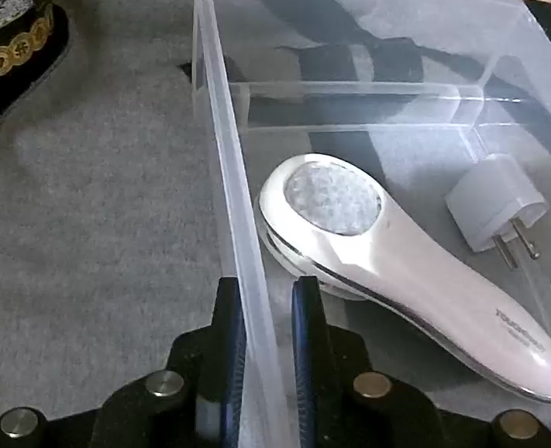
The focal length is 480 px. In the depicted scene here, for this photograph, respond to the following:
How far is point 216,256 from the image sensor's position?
188mm

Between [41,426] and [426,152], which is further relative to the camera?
[426,152]

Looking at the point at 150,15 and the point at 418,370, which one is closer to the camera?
the point at 418,370

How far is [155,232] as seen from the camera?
0.621 feet

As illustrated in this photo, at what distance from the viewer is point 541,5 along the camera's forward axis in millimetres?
342

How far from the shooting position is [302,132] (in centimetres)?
22.9

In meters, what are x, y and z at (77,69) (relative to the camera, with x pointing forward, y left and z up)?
(0.203, 0.095, 0.072)

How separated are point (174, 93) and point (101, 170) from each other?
5.6cm

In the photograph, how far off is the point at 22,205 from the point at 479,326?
0.612 ft

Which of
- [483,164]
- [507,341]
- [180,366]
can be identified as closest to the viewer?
[180,366]

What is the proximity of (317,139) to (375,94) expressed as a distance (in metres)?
0.040

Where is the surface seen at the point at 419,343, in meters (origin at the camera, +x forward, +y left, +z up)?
(0.178, -0.057, -0.048)

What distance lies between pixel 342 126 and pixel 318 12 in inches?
2.56

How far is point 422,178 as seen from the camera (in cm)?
22.4

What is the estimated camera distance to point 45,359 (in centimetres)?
15.5

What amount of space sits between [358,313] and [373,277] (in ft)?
0.104

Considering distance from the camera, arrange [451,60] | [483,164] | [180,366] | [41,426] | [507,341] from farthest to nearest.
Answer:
[451,60] → [483,164] → [507,341] → [180,366] → [41,426]

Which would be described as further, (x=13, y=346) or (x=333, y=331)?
(x=13, y=346)

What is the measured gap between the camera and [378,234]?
0.157 meters

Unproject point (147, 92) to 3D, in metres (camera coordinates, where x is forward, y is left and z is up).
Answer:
(0.222, 0.063, 0.064)

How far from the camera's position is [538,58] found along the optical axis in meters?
0.190

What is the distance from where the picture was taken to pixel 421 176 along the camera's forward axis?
224 mm

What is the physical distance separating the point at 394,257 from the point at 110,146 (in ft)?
0.436
